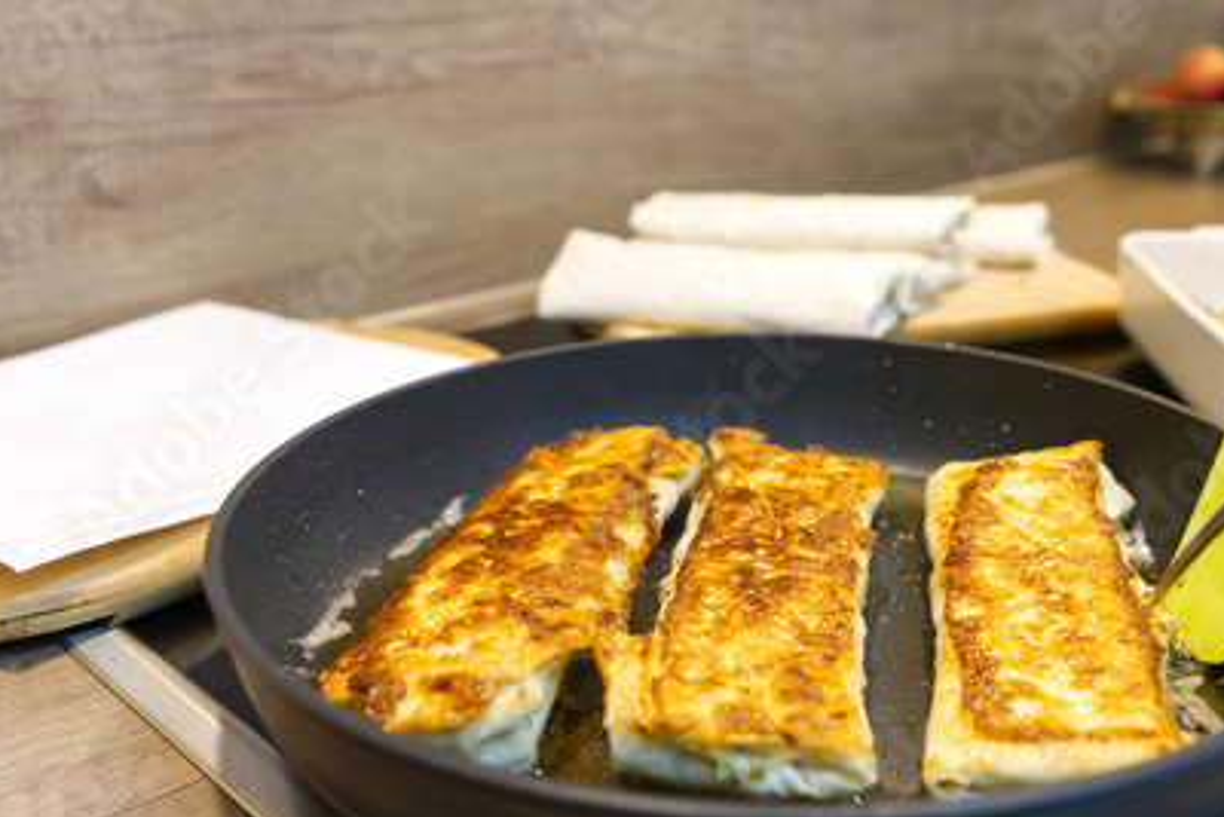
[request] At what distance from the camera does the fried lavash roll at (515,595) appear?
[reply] ~373 millimetres
